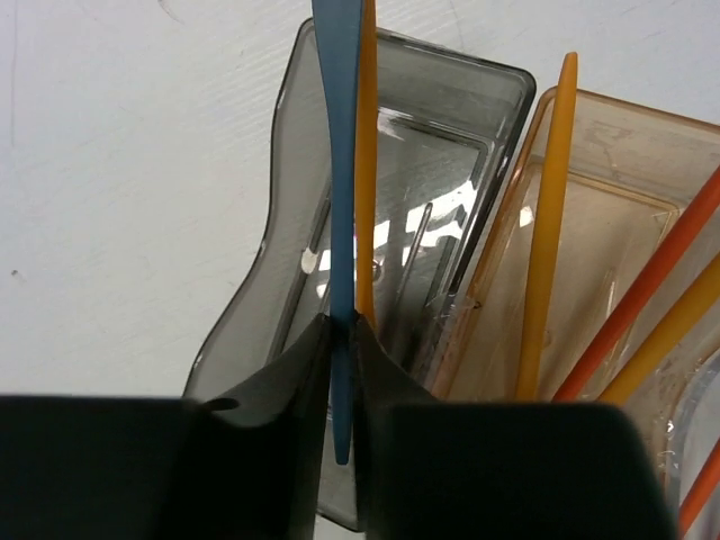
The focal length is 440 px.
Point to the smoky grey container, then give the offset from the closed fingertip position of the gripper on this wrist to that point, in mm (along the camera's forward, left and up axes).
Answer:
(450, 125), offset (44, -46, 83)

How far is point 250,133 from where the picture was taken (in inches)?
8.73

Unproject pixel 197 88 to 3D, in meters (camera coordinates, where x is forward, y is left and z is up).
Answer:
(0.227, 0.085, 0.098)

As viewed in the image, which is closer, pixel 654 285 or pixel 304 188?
pixel 654 285

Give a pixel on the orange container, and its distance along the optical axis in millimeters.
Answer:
(608, 259), 189 millimeters

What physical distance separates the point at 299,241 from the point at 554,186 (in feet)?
0.387

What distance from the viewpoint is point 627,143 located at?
163 mm

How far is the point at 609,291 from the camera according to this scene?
18.9 centimetres

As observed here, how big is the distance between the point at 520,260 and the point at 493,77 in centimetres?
8.4

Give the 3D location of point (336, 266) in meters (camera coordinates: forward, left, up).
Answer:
(0.146, 0.008, 0.004)

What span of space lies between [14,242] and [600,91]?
31.8 cm

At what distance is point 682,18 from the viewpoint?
0.591 feet

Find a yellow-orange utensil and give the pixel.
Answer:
[366, 169]

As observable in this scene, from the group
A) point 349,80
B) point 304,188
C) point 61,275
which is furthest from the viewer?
point 61,275

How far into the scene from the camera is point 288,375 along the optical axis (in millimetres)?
93

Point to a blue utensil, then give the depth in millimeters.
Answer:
(339, 169), 136 millimeters

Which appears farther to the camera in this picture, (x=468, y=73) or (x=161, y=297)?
(x=161, y=297)

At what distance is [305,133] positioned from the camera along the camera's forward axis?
0.156 meters

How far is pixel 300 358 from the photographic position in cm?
10.4

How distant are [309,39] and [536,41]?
0.108 meters

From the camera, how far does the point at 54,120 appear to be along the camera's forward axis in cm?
24.6
